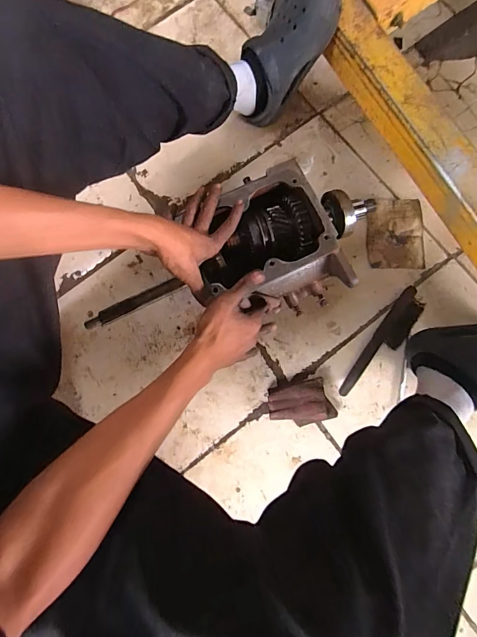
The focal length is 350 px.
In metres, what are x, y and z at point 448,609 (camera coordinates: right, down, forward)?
(0.169, 0.229, 0.328)

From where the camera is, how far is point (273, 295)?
1.697ft

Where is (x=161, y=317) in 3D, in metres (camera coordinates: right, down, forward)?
(-0.149, -0.010, 0.688)

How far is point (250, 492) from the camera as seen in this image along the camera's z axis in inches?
26.47

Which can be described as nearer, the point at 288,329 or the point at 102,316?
the point at 102,316

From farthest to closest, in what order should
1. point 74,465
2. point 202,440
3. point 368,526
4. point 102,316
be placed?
1. point 202,440
2. point 102,316
3. point 368,526
4. point 74,465

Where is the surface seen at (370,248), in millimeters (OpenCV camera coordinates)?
(259, -145, 687)

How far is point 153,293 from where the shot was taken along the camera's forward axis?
1.747 feet

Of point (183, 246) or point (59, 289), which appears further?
point (59, 289)

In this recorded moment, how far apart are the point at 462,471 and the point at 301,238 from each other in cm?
35.3

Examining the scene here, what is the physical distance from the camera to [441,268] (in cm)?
68.7

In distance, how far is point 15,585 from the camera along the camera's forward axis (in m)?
0.281

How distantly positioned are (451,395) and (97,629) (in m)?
0.490

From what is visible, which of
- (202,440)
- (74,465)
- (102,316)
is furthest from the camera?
(202,440)

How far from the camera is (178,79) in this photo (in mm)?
436

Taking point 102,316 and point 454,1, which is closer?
point 102,316

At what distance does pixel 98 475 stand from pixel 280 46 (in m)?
0.662

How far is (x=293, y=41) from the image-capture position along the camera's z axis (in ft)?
1.756

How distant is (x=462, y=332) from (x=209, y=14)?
0.838 m

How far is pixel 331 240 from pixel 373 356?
0.287 metres

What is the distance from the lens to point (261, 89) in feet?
1.987

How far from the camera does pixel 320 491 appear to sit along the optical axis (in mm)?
435

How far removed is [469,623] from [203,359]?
0.653m
